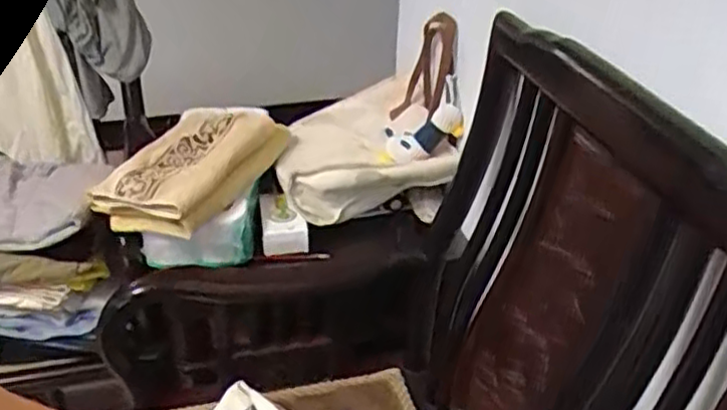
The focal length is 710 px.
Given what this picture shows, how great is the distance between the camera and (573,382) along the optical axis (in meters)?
0.86

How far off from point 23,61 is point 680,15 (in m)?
1.45

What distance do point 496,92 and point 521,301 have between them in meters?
0.33

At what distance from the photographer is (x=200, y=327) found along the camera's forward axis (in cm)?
127.7

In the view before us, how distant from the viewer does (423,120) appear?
139.2 centimetres

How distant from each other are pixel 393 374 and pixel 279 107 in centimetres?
118.0

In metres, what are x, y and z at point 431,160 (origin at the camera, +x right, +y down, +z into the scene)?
(0.122, -0.081, 1.276)

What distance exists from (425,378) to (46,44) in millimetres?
1140

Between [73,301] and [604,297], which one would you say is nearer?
[604,297]

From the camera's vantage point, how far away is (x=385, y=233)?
1.35 metres

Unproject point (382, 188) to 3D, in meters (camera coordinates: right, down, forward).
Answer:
(0.034, -0.030, 1.298)

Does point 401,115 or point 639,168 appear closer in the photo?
point 639,168

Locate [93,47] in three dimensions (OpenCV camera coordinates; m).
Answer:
(-0.621, -0.362, 1.628)

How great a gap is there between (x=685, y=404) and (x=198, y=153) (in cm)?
89.6

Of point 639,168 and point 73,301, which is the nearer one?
point 639,168

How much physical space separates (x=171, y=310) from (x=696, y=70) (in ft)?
3.09

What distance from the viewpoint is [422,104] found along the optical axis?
1449 millimetres

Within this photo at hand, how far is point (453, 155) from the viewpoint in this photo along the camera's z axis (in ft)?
4.19

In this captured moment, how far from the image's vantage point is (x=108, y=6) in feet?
5.22

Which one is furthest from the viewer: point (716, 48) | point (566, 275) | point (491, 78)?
point (491, 78)

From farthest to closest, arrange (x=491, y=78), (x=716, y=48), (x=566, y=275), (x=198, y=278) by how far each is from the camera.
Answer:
(x=198, y=278), (x=491, y=78), (x=566, y=275), (x=716, y=48)

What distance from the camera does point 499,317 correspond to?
1.03 metres

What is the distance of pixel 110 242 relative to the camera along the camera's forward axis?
1268 millimetres
